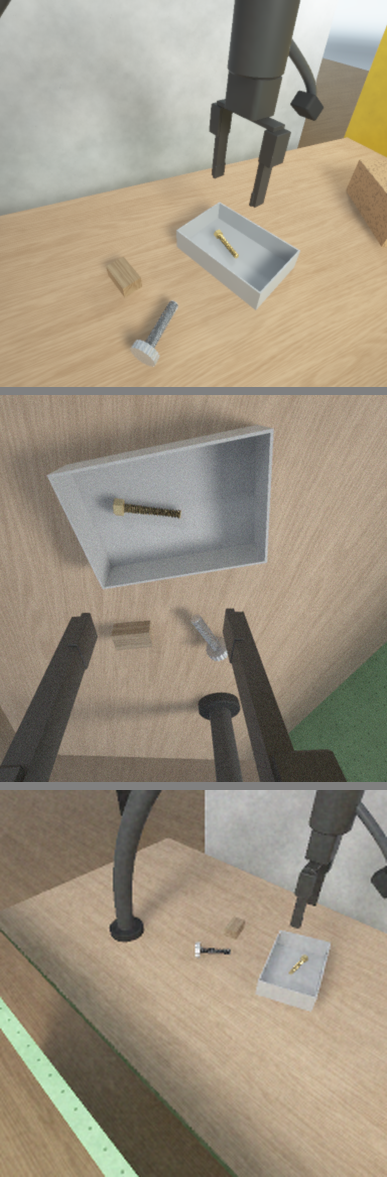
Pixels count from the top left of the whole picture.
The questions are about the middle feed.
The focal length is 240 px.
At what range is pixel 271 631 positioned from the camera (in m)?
0.391

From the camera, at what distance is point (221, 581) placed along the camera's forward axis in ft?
1.058

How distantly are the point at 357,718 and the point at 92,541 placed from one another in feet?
2.285

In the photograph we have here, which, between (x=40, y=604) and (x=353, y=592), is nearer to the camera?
(x=40, y=604)

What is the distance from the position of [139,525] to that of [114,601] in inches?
4.84

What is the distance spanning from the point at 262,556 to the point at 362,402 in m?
0.155

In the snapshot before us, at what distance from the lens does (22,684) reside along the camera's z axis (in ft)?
1.451

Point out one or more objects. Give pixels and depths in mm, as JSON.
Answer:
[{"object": "bolt", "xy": [142, 509], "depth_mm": 241}, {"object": "tray", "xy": [180, 480], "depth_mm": 238}, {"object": "block", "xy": [132, 635], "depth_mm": 341}]

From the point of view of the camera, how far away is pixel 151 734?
608 mm

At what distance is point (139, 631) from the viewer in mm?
342

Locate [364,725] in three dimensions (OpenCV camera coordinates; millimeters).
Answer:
(390, 314, 562)

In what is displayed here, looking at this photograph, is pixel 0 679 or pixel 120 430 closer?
pixel 120 430

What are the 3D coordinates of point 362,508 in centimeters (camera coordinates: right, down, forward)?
(18.8, -9.0, 27.3)

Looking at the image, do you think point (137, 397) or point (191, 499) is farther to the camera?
point (191, 499)

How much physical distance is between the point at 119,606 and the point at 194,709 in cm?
34.1

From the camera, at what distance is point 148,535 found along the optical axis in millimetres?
271

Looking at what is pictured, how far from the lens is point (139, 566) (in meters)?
0.286

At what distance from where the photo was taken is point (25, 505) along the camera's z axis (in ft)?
0.799
